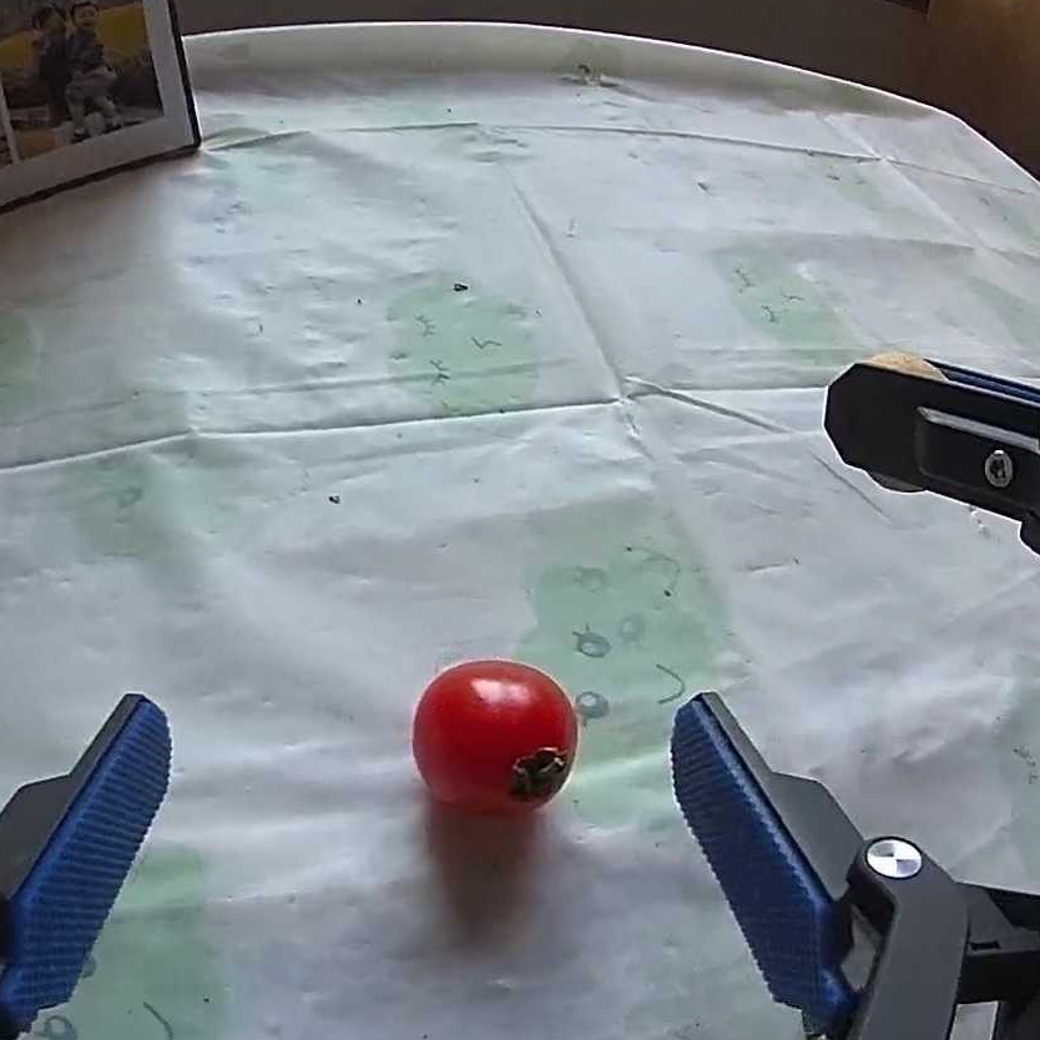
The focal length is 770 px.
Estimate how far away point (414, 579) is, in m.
0.168
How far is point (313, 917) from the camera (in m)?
0.119
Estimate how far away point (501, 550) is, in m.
0.174
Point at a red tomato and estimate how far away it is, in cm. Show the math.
Position in the image: (495, 725)
Opposite edges: (412, 737), (576, 737)
Span in the image = 576 - 412 = 164 px
True span ~ 2.8 cm
Distance from the camera = focal length * true span / span in the image = 770 * 2.8 / 164 = 13.1 cm
